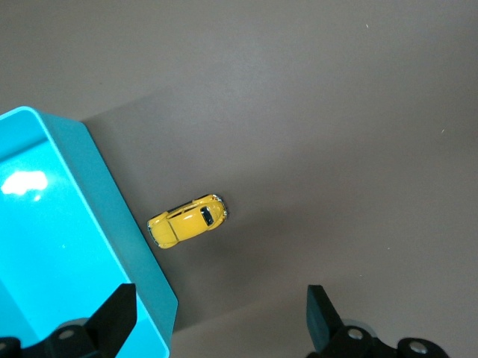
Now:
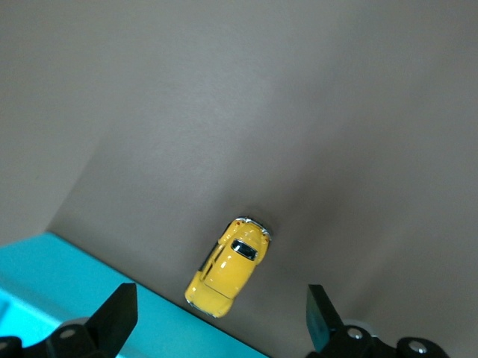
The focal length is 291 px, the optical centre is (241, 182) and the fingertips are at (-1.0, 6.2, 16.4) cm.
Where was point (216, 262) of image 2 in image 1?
[185, 213]
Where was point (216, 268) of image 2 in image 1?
[183, 216]
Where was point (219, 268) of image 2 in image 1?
[184, 217]
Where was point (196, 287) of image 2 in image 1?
[160, 220]
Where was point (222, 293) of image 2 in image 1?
[175, 234]
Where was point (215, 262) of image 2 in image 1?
[184, 212]
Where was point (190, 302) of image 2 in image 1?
[149, 227]
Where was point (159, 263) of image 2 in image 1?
[144, 191]
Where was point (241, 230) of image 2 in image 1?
[212, 203]
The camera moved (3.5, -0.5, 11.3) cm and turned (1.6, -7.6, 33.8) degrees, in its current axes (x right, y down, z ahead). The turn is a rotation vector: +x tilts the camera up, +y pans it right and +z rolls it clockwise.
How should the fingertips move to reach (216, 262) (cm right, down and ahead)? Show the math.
Same point in image 1: (185, 213)
Lens distortion: small
Without the rotation = (185, 213) rotated by (-1.6, 7.6, -33.8) degrees = (251, 235)
Shift in x = 251 - 216 = 35 px
Pixels from centre = 251 - 241 = 10 px
Depth = (focal length * move right - pixels from centre * move ahead) / shift = (291 * 3.5 - 10 * 11.3) / 35 = (1018.5 - 113) / 35 = 905.5 / 35 = 25.9 cm
Right of the camera = (x - centre x) * depth / focal length = (216 - 241) * 25.9 / 291 = -2.2 cm
Down from the camera = (y - centre y) * depth / focal length = (262 - 182) * 25.9 / 291 = 7.1 cm
Offset = (right, down, depth) - fingertips = (-2.2, 7.1, 25.9) - (-1.0, 6.2, 16.4) = (-1.2, 0.9, 9.5) cm
Would the fingertips close on that exact spot? no
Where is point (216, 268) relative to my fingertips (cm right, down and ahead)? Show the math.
Same point in image 1: (183, 216)
Lens distortion: small
Without the rotation = (183, 216) rotated by (-1.6, 7.6, -33.8) degrees = (251, 239)
Shift in x = 251 - 216 = 35 px
Pixels from centre = 251 - 241 = 10 px
Depth = (focal length * move right - pixels from centre * move ahead) / shift = (291 * 3.5 - 10 * 11.3) / 35 = (1018.5 - 113) / 35 = 905.5 / 35 = 25.9 cm
Right of the camera = (x - centre x) * depth / focal length = (216 - 241) * 25.9 / 291 = -2.2 cm
Down from the camera = (y - centre y) * depth / focal length = (268 - 182) * 25.9 / 291 = 7.7 cm
Offset = (right, down, depth) - fingertips = (-2.2, 7.7, 25.9) - (-1.0, 6.2, 16.4) = (-1.2, 1.5, 9.5) cm
Would the fingertips close on that exact spot? no
